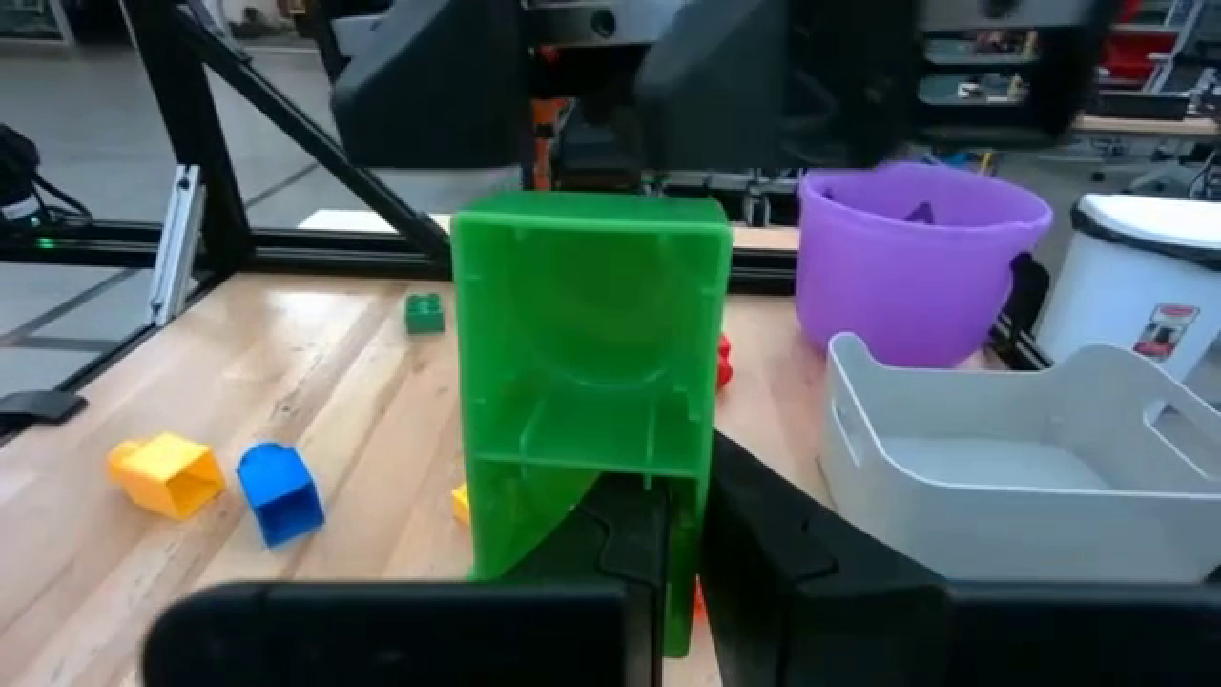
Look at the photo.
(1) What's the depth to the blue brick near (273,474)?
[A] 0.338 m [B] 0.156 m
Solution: [A]
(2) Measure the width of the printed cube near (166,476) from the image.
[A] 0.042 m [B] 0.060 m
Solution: [A]
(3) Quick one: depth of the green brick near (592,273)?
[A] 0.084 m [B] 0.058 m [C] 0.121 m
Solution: [A]
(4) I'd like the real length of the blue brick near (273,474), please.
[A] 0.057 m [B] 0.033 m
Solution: [A]
